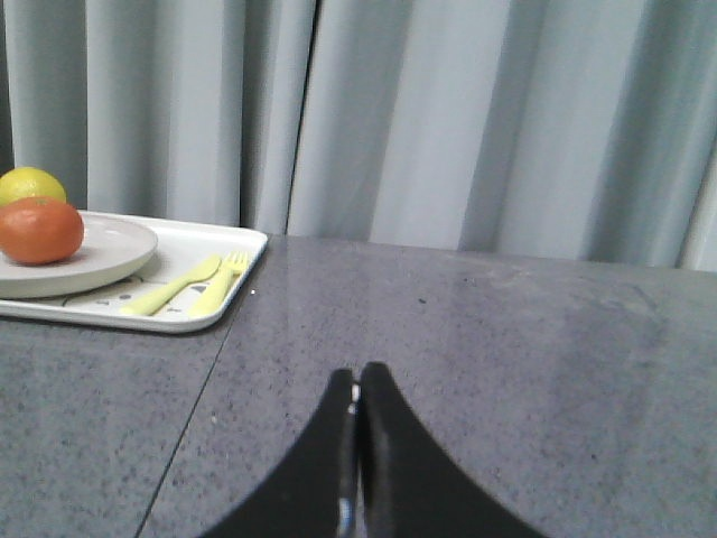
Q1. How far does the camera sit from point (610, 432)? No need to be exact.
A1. 14 inches

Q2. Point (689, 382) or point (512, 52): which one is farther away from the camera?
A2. point (512, 52)

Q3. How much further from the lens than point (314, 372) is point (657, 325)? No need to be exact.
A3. 6 inches

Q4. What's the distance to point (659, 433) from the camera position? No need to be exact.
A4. 14 inches

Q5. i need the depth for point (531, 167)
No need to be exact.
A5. 29 inches

